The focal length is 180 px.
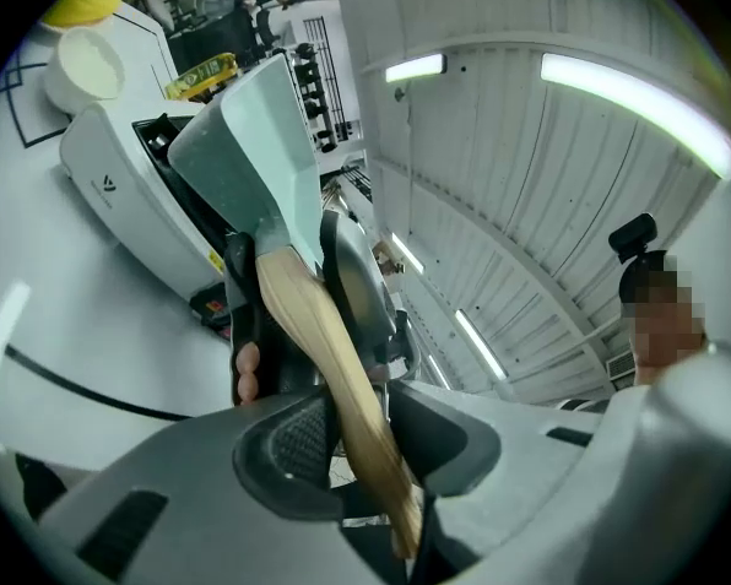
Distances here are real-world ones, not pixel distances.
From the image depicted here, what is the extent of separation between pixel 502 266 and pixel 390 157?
9.834 ft

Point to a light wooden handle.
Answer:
[323,340]

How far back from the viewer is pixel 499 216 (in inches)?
68.62

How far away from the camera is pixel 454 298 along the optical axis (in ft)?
11.010

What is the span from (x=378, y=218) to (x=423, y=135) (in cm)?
267.4

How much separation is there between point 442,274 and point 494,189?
6.497 feet

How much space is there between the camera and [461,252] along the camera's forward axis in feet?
8.735

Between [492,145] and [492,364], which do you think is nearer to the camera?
[492,145]

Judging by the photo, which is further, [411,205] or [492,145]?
[411,205]

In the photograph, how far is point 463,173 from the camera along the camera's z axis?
1.938 meters

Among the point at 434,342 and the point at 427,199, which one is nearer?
the point at 427,199

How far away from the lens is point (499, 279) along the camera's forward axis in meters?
2.109

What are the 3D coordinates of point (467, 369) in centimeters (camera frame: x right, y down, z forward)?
(232.8, 174.8, 373.0)

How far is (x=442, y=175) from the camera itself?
2.300 meters

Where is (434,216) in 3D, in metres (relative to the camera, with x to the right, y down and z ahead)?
(1.174, -1.289, 2.917)

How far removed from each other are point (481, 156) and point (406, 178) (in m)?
1.463

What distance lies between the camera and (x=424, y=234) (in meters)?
3.464

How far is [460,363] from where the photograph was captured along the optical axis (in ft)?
13.165
